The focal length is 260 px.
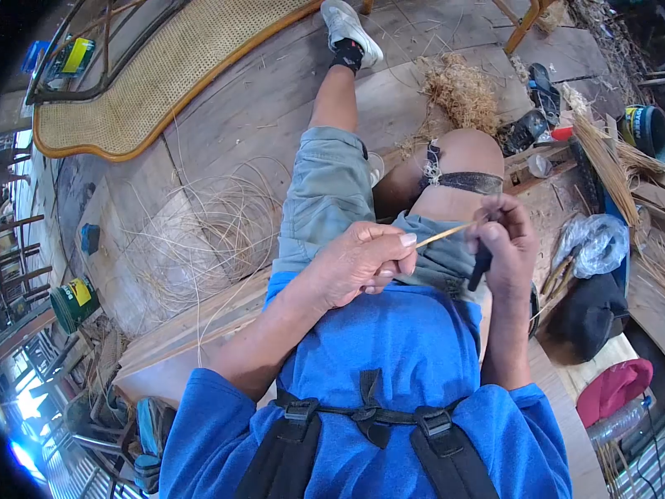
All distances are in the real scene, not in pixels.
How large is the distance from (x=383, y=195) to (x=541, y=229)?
355 mm

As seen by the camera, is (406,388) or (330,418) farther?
(406,388)

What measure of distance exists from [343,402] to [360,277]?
0.405 ft

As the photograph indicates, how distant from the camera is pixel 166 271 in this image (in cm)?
89.2

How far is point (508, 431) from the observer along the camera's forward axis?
166 mm

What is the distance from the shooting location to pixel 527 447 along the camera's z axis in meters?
0.139

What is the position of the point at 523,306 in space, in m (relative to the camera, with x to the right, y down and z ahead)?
(0.211, 0.063, 0.221)

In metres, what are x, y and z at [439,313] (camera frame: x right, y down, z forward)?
(0.129, 0.078, 0.284)

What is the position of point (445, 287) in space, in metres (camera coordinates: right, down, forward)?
(0.157, 0.053, 0.328)

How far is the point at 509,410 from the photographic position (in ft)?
0.631

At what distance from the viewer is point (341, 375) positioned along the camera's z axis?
0.750ft

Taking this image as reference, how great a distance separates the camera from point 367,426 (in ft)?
0.607

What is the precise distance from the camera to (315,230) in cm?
38.9

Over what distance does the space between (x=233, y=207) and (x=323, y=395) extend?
68.9 cm

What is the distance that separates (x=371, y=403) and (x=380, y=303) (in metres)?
0.113

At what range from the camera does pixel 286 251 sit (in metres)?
0.414

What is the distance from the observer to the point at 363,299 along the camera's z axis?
0.933ft

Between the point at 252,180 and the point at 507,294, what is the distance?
2.395 ft

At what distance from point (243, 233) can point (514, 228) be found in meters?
0.746
